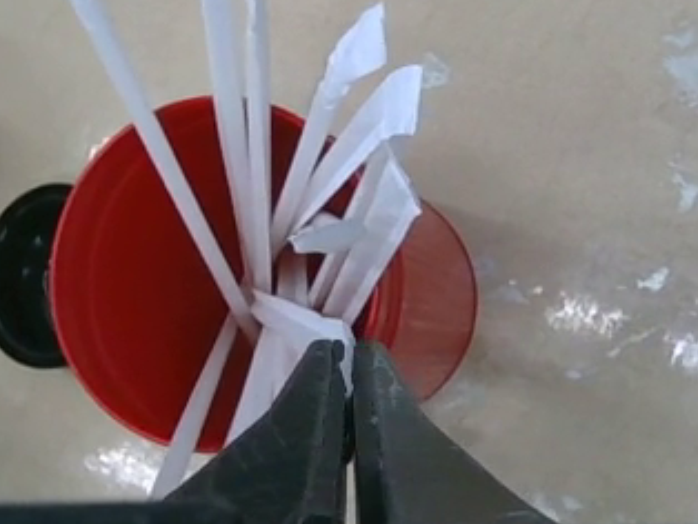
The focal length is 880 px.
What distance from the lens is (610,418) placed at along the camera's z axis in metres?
0.359

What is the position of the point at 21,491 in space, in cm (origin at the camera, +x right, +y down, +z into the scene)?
(-16.5, 11.5, 44.0)

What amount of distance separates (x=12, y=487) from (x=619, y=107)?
34.4 centimetres

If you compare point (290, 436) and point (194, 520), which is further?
point (290, 436)

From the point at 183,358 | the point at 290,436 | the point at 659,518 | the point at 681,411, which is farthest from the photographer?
the point at 681,411

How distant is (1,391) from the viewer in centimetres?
44.9

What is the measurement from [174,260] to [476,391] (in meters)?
0.145

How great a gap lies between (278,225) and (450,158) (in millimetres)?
140

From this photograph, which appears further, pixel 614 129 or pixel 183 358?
pixel 614 129

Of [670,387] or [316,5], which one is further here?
[316,5]

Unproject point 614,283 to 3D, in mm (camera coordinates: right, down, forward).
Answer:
(111, 9, 363)

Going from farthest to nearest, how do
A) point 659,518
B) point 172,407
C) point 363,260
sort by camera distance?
point 172,407, point 363,260, point 659,518

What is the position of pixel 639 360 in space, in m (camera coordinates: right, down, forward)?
(0.119, 0.041, 0.357)

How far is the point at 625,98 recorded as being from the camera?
0.369 metres

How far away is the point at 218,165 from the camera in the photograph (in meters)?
0.283

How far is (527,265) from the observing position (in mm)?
375

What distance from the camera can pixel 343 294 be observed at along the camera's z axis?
0.238 meters

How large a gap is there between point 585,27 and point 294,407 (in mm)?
313

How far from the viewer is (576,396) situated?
1.193 feet

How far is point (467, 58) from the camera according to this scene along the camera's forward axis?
391mm

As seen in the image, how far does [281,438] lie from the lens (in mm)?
98

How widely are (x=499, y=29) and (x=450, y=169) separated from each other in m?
0.066

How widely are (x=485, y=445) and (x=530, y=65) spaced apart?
0.545 feet
